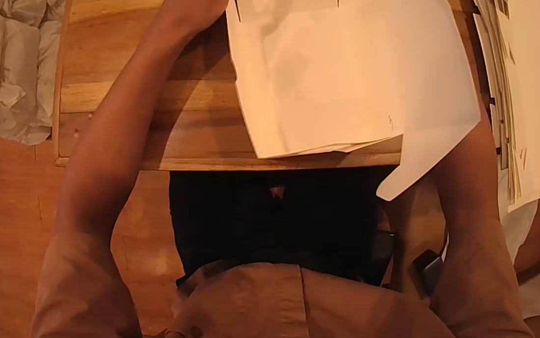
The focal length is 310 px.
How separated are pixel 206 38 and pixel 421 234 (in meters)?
0.612

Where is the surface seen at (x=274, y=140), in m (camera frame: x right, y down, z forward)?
(0.005, -0.031, 0.331)

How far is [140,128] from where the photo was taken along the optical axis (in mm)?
289

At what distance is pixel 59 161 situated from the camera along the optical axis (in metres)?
0.336

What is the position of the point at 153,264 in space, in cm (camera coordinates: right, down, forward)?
(-46.2, 40.4, 114.0)

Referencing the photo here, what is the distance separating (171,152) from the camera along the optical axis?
33.5 cm

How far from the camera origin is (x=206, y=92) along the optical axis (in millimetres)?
329

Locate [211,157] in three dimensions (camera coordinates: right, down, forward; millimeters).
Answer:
(-65, -13, 337)

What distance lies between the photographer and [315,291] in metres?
0.337

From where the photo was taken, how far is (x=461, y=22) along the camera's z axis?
0.330 metres

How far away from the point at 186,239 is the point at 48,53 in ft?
1.513

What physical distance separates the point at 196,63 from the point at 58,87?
0.206 metres

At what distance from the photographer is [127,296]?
27.5 centimetres

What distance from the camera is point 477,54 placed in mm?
329

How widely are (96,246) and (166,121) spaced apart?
16.4cm

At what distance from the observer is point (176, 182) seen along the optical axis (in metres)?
0.568
